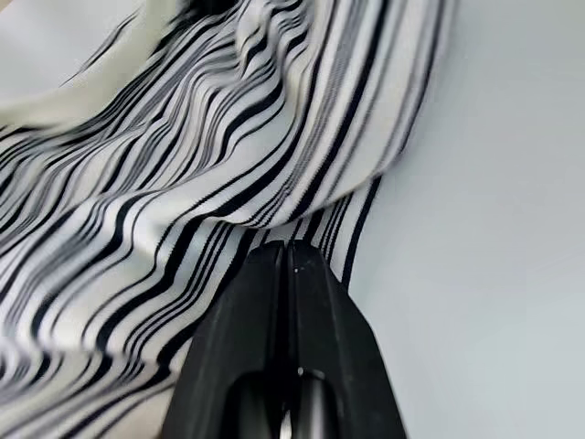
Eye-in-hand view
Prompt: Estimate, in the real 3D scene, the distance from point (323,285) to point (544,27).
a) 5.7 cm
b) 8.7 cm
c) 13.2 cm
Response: c

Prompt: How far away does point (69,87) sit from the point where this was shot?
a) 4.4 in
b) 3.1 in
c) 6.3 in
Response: c

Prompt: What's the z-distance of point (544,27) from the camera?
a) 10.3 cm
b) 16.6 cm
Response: a

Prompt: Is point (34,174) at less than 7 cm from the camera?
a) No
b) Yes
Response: a

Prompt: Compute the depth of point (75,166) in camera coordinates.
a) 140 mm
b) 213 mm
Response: a

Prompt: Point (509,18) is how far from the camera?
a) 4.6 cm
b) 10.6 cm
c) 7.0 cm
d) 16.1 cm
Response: b

